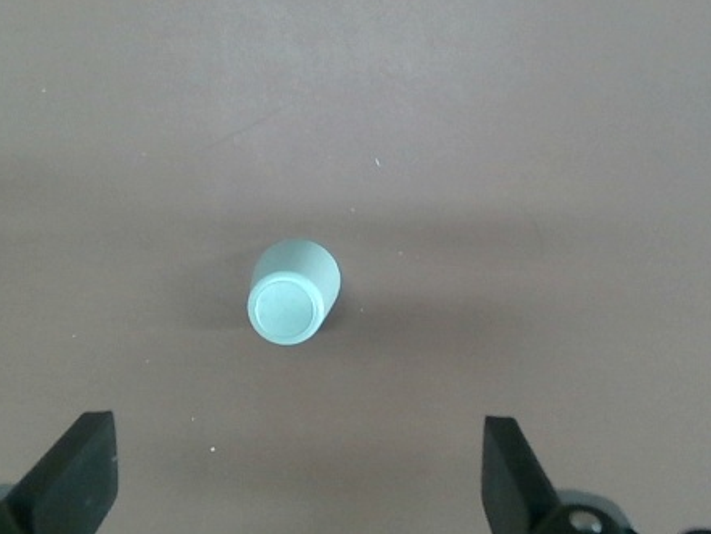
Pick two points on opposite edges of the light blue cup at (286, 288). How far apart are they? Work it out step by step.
True span ≈ 6.3 cm
Edge pixels: (254, 272), (329, 310)
Span in pixels = √((329 - 254)² + (310 - 272)²) = 84 px
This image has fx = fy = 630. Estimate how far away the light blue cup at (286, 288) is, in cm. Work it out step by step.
Distance from the camera = focal length × true span / span in pixels = 630 × 6.3 / 84 = 47.2 cm
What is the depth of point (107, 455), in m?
0.14
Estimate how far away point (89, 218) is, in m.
0.54
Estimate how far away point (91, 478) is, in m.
0.14
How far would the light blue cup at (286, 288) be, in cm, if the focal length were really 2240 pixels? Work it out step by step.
Distance from the camera = focal length × true span / span in pixels = 2240 × 6.3 / 84 = 168.0 cm
